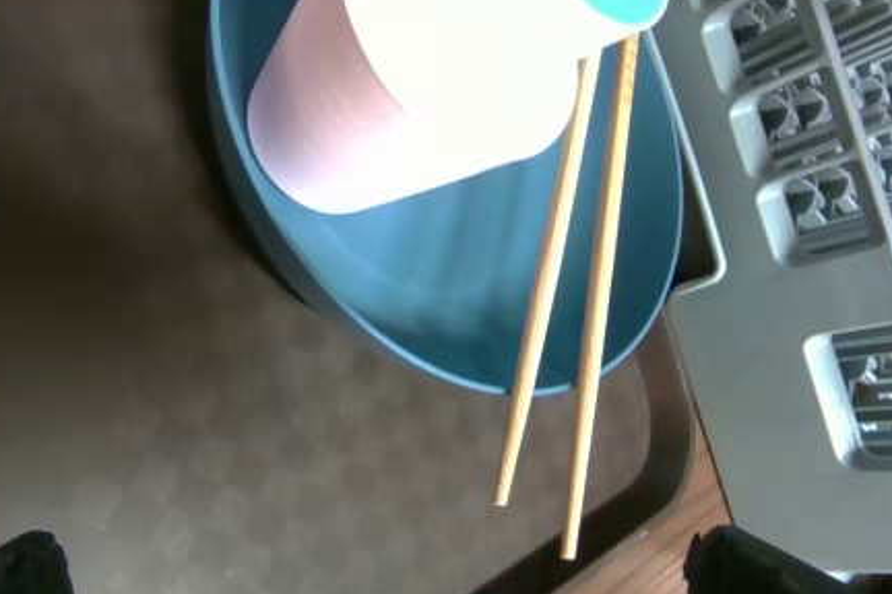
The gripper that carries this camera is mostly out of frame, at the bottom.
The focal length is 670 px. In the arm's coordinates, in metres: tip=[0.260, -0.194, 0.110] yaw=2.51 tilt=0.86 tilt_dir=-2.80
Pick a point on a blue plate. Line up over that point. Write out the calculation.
Blue plate: at (413, 269)
Going straight down, the gripper lands at: (146, 520)
Offset right in the picture ~ 0.090 m
Offset up in the picture ~ 0.091 m
Picture right, in the arm's axes = (cos(yaw), sin(yaw)) = (cos(2.51), sin(2.51)) = (-0.807, 0.590)
Picture up, in the arm's axes = (-sin(yaw), cos(yaw)) = (-0.590, -0.807)
Move = offset right * picture right + offset up * picture up = 0.090 * (-0.807, 0.590) + 0.091 * (-0.590, -0.807) = (-0.126, -0.020) m
Goal = tip + move = (0.260, -0.194) + (-0.126, -0.020) = (0.134, -0.214) m
Distance to move = sqrt((-0.126)**2 + (-0.020)**2) = 0.128 m
Lined up before moving (within 0.02 m)? 0.128 >= 0.02, so no
